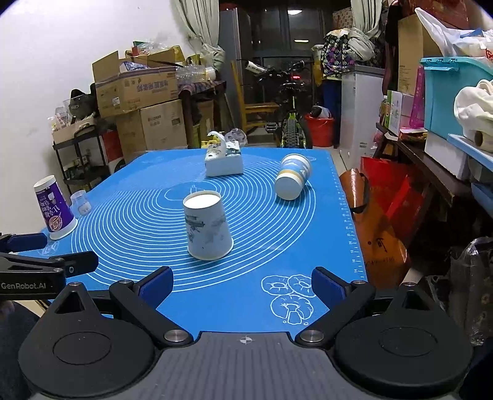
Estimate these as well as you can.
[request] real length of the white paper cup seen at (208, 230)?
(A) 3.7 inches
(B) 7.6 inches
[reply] A
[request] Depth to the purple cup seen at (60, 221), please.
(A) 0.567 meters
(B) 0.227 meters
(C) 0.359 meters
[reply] C
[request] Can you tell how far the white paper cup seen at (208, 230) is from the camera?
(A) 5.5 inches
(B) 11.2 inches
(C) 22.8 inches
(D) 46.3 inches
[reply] B
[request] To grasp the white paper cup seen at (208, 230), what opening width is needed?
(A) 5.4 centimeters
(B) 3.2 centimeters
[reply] A
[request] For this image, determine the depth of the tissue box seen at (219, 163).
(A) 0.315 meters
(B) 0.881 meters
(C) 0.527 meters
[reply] C
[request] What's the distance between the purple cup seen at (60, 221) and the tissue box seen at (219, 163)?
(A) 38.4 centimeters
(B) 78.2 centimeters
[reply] A
